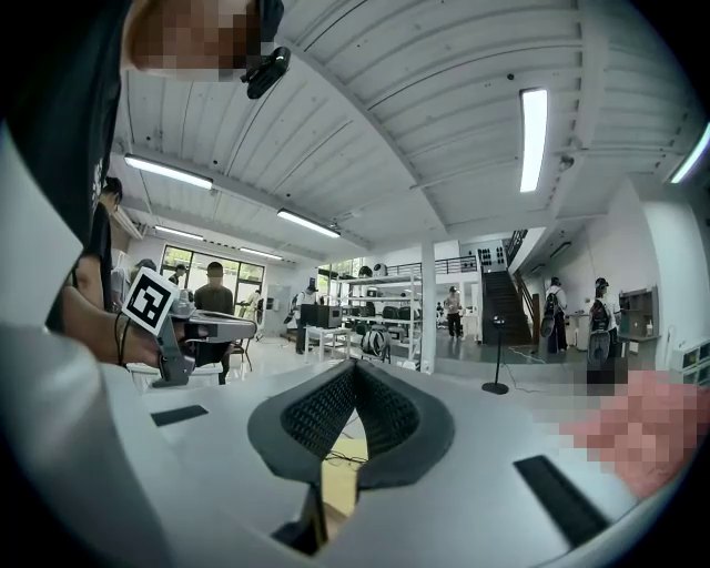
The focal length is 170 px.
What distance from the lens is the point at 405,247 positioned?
375.5 centimetres

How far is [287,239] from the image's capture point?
4.401m

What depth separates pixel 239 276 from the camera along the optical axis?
5025 mm

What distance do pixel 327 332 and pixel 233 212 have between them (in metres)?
3.161

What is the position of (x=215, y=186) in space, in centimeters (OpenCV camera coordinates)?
(-205.2, -135.8, 185.2)

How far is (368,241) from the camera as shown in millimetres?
4320

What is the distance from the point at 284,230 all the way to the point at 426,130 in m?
3.559

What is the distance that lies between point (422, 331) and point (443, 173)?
2722 millimetres

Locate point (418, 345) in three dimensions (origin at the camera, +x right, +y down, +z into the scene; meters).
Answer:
(1.247, 1.312, 3.095)

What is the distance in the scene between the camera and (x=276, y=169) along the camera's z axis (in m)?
1.912

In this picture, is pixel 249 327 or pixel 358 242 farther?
pixel 358 242

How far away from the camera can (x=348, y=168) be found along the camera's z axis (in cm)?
191.9

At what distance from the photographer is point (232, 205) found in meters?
2.686

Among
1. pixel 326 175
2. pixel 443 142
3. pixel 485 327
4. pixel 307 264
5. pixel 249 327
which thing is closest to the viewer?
pixel 249 327

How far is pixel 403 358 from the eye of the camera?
10.582 feet

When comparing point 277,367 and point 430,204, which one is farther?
point 277,367

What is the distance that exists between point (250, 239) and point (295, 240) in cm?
124.0

